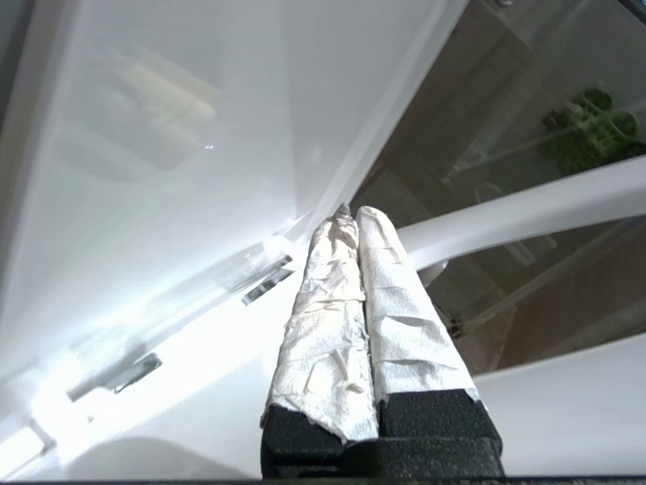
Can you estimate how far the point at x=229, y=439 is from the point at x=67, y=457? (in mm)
108
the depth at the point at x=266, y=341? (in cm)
40.5
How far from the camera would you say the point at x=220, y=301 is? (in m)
0.409
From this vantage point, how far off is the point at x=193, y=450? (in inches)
12.0
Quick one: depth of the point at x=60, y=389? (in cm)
29.0
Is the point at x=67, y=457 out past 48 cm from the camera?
No.
